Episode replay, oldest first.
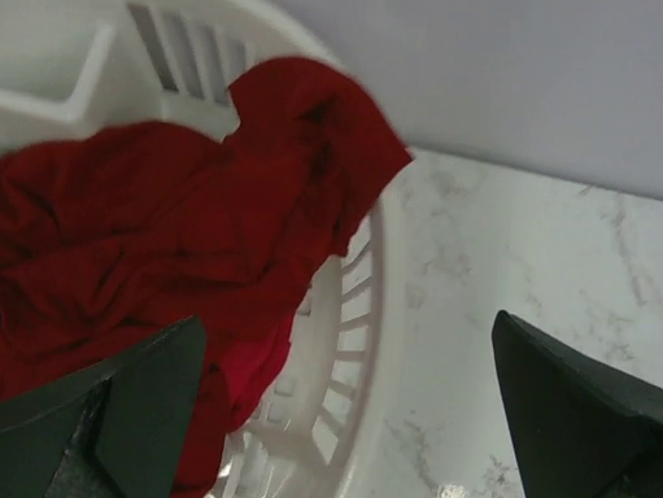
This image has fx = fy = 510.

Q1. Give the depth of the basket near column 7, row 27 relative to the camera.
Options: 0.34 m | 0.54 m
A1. 0.34 m

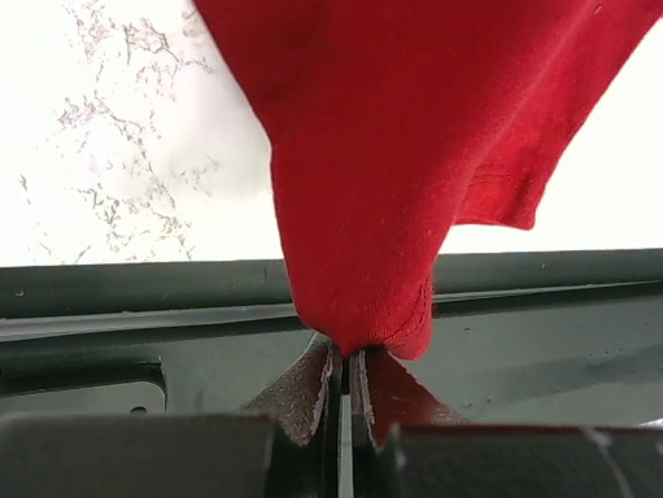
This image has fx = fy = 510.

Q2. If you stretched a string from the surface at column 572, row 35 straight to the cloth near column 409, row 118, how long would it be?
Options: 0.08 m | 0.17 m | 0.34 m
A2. 0.08 m

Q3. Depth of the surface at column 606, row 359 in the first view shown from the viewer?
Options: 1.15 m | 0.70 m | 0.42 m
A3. 0.42 m

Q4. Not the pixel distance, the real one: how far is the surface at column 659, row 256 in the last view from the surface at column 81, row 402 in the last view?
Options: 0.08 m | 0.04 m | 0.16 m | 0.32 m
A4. 0.32 m

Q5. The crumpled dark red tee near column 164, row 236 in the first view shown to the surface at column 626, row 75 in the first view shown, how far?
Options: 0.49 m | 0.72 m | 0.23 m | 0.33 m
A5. 0.33 m

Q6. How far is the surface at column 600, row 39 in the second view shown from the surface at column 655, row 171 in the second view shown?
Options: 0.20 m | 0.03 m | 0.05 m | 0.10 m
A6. 0.10 m

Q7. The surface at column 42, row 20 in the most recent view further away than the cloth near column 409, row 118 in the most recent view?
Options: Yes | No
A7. No

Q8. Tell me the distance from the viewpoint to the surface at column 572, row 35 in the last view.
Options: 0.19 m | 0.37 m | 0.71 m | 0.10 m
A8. 0.19 m

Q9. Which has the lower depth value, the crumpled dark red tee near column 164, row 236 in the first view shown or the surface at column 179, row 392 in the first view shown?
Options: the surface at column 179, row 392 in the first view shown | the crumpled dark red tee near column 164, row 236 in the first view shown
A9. the surface at column 179, row 392 in the first view shown

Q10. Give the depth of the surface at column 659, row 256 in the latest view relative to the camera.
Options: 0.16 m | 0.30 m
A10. 0.30 m

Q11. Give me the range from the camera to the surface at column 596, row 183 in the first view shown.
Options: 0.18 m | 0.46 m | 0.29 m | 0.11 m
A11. 0.46 m

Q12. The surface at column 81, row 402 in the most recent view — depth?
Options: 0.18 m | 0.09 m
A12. 0.18 m

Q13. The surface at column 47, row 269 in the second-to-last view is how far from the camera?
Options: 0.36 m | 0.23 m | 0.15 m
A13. 0.36 m

